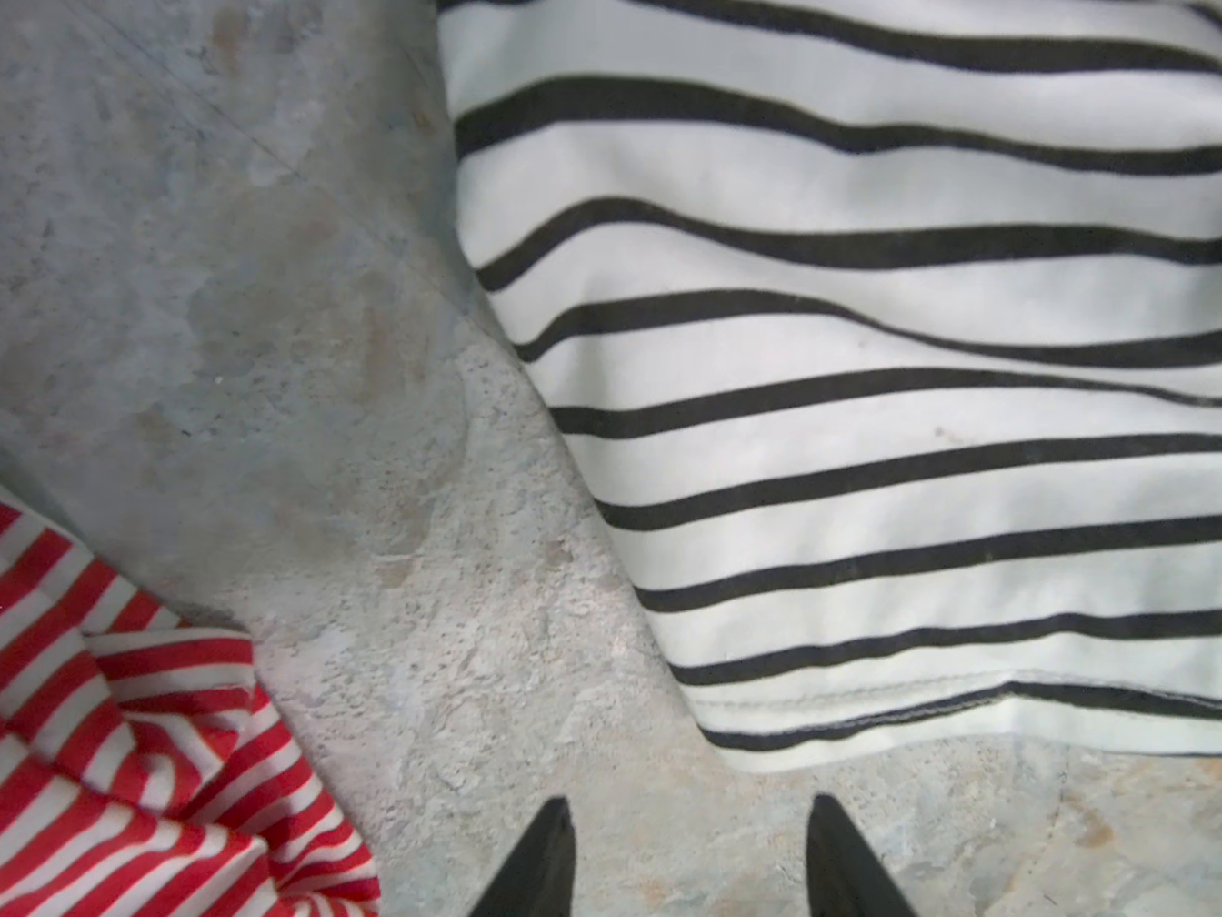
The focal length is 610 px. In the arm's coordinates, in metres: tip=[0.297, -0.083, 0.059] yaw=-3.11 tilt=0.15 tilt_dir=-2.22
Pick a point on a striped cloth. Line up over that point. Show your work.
Striped cloth: at (93, 838)
Where the gripper would land: (664, 635)
Gap right in the image: about -0.103 m
Gap up in the image: about -0.014 m
Image right, in the arm's axes = (cos(yaw), sin(yaw)) = (cos(-3.11), sin(-3.11)) = (-1.000, -0.032)
Image up, in the arm's axes = (-sin(yaw), cos(yaw)) = (0.032, -1.000)
Move = gap right * image right + gap up * image up = -0.103 * (-1.000, -0.032) + (-0.014) * (0.032, -1.000) = (0.103, 0.017) m
New position = tip + move = (0.297, -0.083) + (0.103, 0.017) = (0.400, -0.066) m
Length of the move = sqrt(0.103^2 + 0.017^2) = 0.104 m
Already lined up (within 0.02 m)? 0.104 >= 0.02, so no
